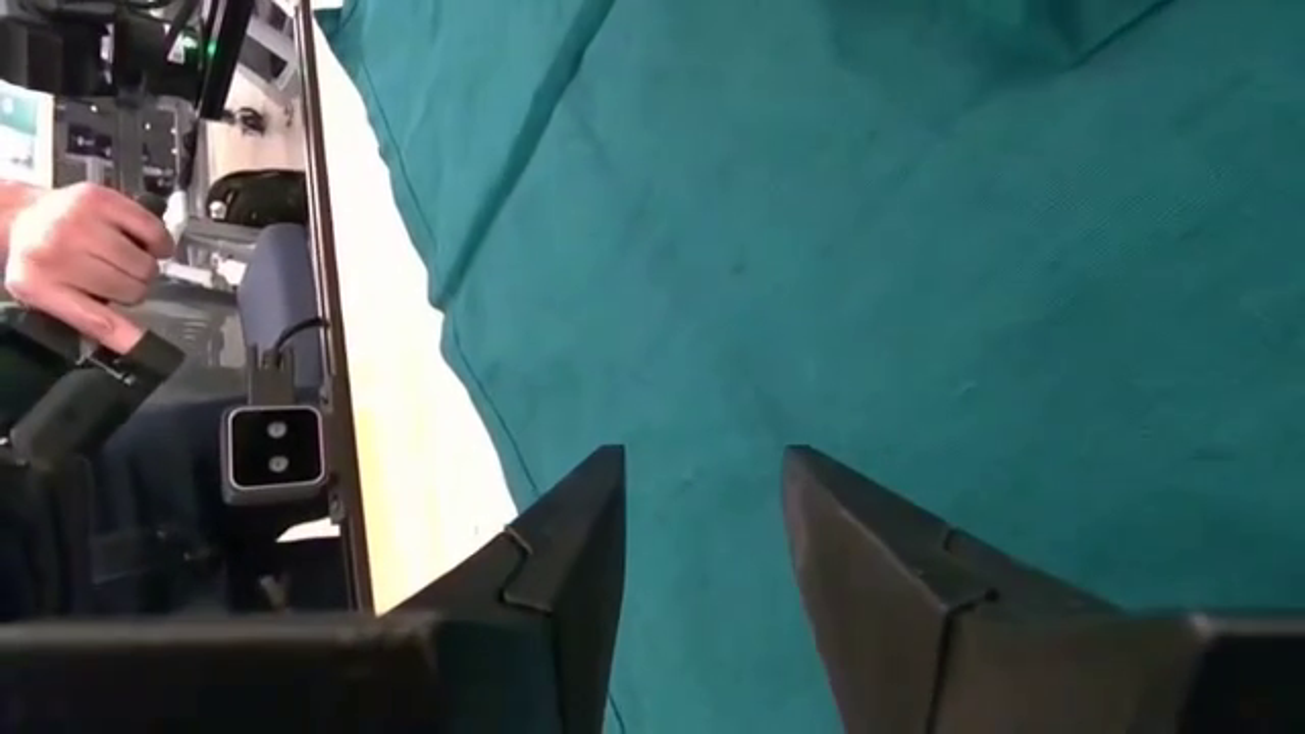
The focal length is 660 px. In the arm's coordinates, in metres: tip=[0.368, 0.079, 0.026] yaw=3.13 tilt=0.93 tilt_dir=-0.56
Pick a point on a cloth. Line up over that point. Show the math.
Cloth: at (885, 231)
Where the gripper would land: (846, 469)
Error right in the image ≈ 0.010 m
Error up in the image ≈ 0.046 m
Image right, in the arm's axes = (cos(yaw), sin(yaw)) = (cos(3.13), sin(3.13)) = (-1.000, 0.012)
Image up, in the arm's axes = (-sin(yaw), cos(yaw)) = (-0.012, -1.000)
Move = error right × image right + error up × image up = 0.010 × (-1.000, 0.012) + 0.046 × (-0.012, -1.000) = (-0.011, -0.046) m
New position = tip + move = (0.368, 0.079) + (-0.011, -0.046) = (0.357, 0.033) m
Distance to move = √((-0.011)² + (-0.046)²) = 0.047 m
Already lined up (within 0.02 m)? 0.047 ≥ 0.02, so no
